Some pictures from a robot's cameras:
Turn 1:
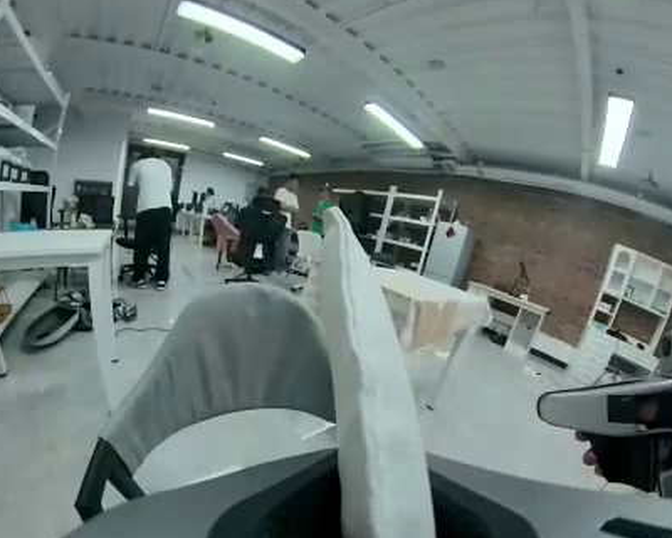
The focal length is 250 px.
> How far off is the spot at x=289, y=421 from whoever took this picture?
around 1.18 m
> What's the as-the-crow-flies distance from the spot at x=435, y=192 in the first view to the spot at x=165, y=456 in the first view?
around 5.33 m
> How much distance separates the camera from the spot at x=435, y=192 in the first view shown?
around 4.81 m
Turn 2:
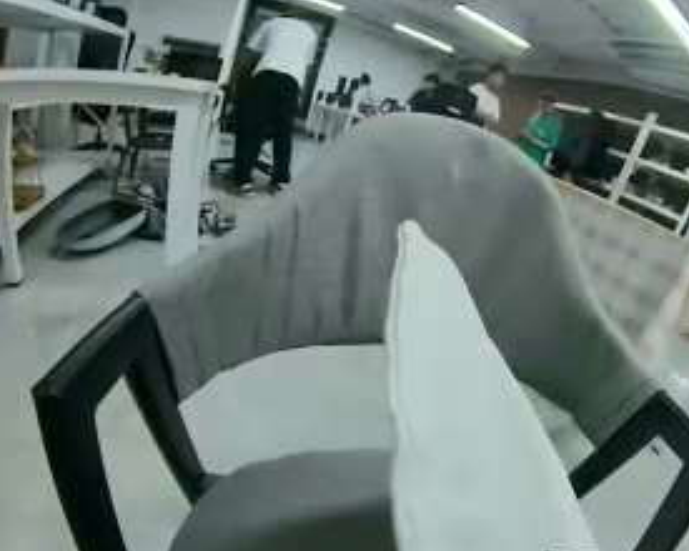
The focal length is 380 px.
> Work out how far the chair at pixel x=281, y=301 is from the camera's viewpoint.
around 0.42 m
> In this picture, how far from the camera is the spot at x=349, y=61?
around 6.62 m
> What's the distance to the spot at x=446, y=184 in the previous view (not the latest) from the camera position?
around 4.67 m
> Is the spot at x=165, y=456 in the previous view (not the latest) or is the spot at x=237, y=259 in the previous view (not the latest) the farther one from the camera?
the spot at x=237, y=259 in the previous view (not the latest)
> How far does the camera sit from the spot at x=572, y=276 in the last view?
around 0.40 m
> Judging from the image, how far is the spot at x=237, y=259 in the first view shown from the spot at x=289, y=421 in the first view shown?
around 2.15 m
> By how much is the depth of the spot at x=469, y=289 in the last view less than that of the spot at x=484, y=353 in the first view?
2.39 m
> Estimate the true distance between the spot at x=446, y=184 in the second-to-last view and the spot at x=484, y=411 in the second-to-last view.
around 4.25 m
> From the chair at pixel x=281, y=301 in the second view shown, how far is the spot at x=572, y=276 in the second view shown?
around 0.33 m
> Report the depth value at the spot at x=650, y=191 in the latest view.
around 3.58 m
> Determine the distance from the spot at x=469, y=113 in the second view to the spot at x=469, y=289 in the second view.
around 2.58 m
